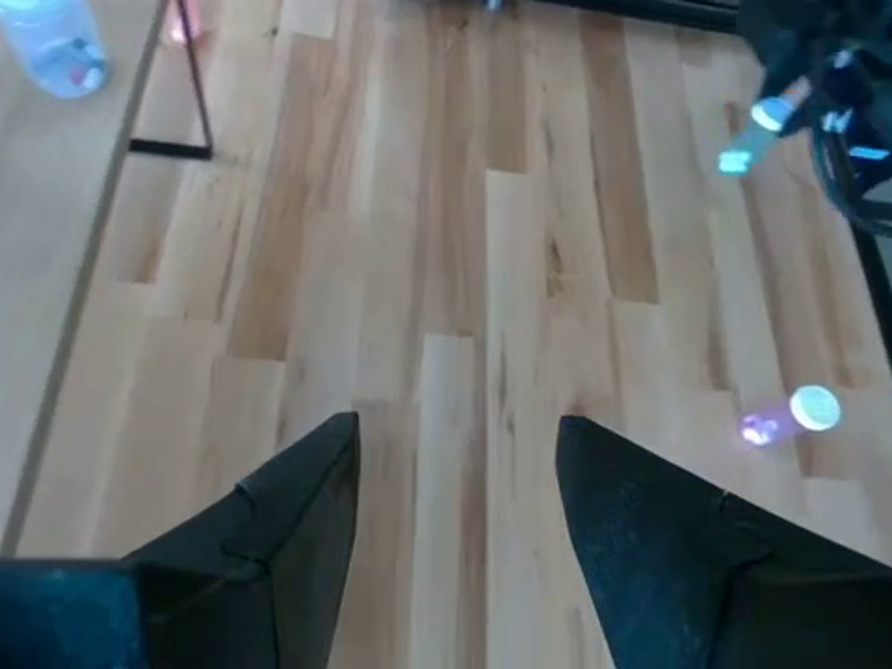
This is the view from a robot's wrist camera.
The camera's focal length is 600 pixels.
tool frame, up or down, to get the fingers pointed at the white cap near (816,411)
It's down in the gripper's frame.
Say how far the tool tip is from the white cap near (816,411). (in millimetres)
I estimate 338 millimeters.
